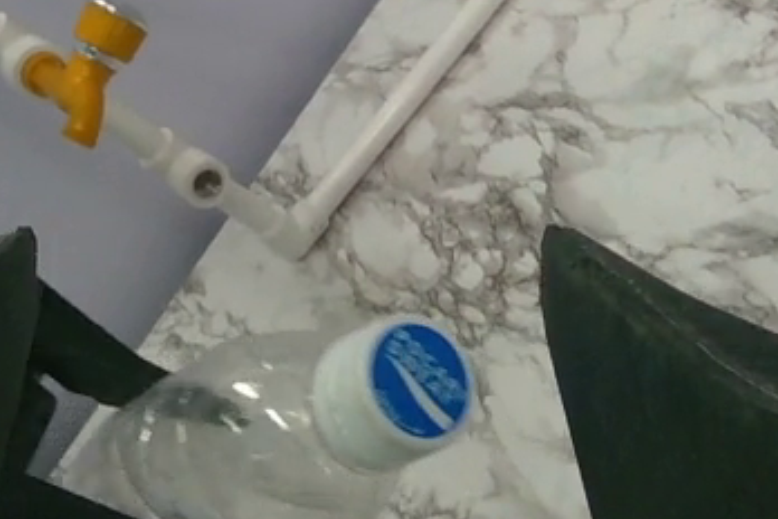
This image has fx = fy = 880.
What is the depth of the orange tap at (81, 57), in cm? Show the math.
Physical size ≈ 6.5 cm
Edges: (59, 107), (106, 3)
Size in pixels = sqrt((106 - 59)^2 + (107 - 3)^2) = 114 px
Distance from the camera = focal length * physical size / size in pixels = 880 * 6.5 / 114 = 50.2 cm
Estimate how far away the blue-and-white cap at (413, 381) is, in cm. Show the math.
Physical size ≈ 3.6 cm
Edges: (317, 425), (466, 358)
Size in pixels = sqrt((466 - 317)^2 + (425 - 358)^2) = 163 px
Distance from the camera = focal length * physical size / size in pixels = 880 * 3.6 / 163 = 19.4 cm
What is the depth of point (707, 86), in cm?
59.1
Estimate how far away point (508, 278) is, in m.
0.61
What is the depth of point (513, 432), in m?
0.54
